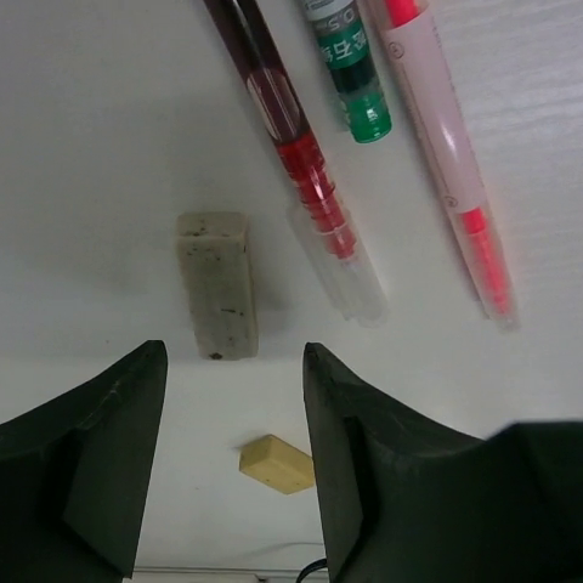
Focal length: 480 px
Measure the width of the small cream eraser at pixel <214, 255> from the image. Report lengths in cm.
2.0
